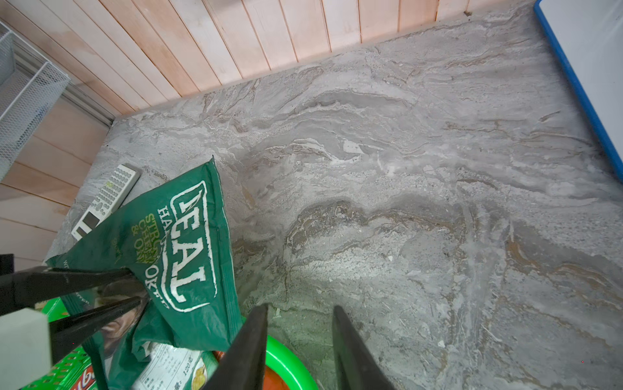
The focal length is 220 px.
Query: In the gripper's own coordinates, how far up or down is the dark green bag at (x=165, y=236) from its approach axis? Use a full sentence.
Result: The up/down offset of the dark green bag at (x=165, y=236) from the tool axis, in the tool frame, is 2.1 inches down.
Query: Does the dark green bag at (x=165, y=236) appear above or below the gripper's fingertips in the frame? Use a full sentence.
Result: In the frame, the dark green bag at (x=165, y=236) is above the gripper's fingertips.
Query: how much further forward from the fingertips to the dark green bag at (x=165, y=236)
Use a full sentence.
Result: The approach depth from the fingertips to the dark green bag at (x=165, y=236) is about 4.8 inches.
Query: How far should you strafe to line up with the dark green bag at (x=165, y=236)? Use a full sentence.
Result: Seen from the wrist camera, the dark green bag at (x=165, y=236) is offset from the fingertips by 5.6 inches to the left.
